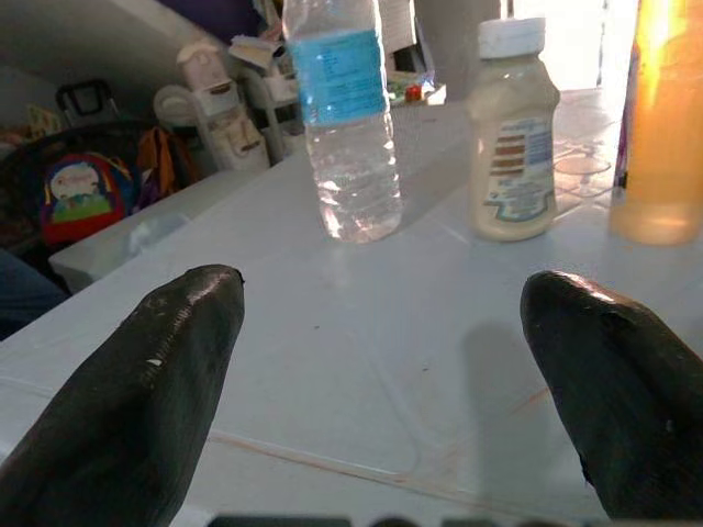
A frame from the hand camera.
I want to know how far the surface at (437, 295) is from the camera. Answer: I'd say 27.0 centimeters.
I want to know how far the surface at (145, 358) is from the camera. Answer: I'd say 6.3 centimeters.
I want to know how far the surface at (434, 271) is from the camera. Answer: I'd say 29.5 centimeters.
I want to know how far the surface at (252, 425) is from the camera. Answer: I'd say 20.2 centimeters.
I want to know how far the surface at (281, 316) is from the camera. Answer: I'd say 27.8 centimeters.
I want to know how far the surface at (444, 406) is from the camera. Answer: I'd say 19.4 centimeters.
